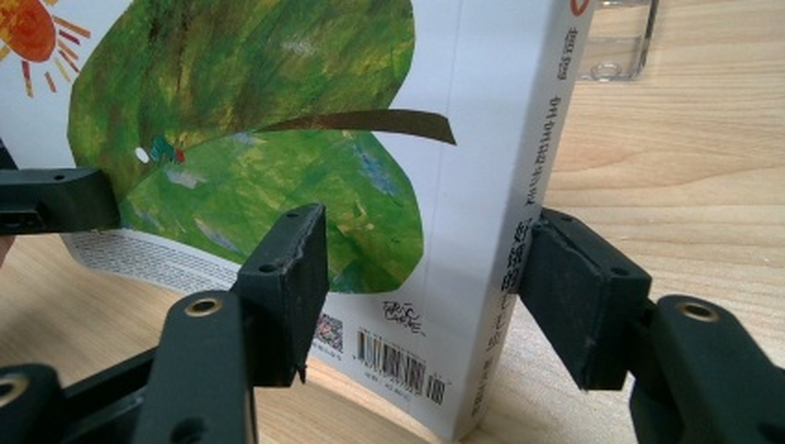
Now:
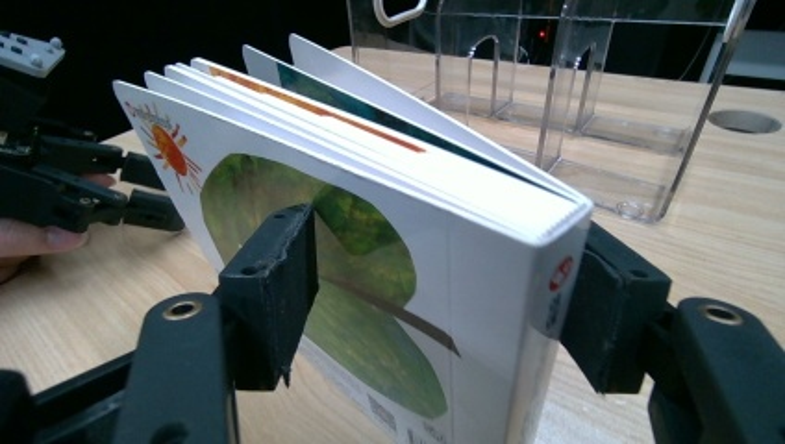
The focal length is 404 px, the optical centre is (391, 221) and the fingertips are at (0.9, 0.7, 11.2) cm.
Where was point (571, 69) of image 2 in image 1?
out of view
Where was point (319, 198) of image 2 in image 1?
[195, 96]
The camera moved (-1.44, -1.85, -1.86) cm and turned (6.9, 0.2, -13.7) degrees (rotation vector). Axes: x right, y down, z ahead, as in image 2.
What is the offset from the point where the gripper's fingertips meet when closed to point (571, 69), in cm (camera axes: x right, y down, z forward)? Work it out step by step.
In image 1: out of view, so can't triangulate
Depth ≈ 26.4 cm
Right of the camera ≈ 11.8 cm
Down from the camera ≈ -10.1 cm
Offset = (right, down, depth) - fingertips = (11.8, -10.1, 26.4) - (0.9, 0.7, 11.2) = (10.9, -10.8, 15.2) cm
Between the fingers? no
